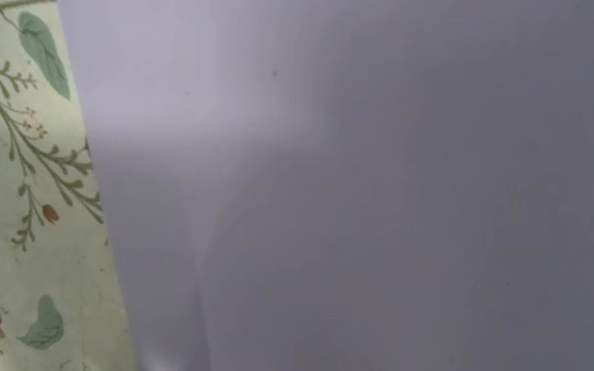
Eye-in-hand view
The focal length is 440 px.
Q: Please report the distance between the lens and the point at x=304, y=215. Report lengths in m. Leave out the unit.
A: 0.085
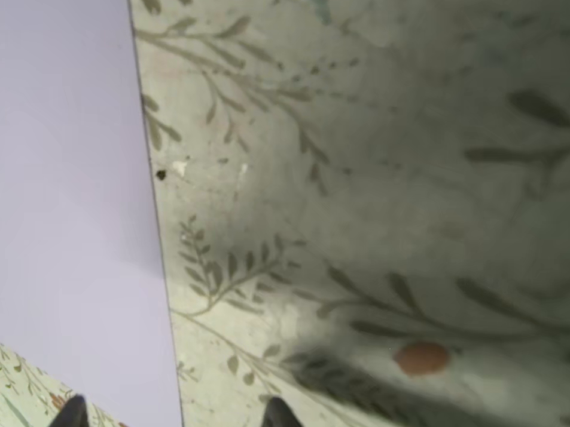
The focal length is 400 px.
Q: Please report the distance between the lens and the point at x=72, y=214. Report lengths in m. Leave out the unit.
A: 0.108
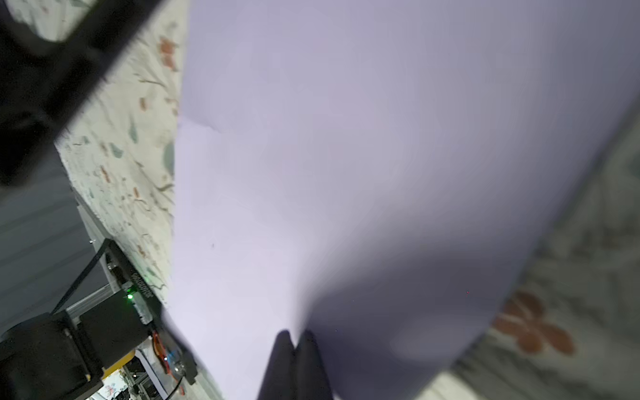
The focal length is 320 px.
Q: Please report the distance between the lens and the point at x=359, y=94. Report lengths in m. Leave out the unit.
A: 0.064
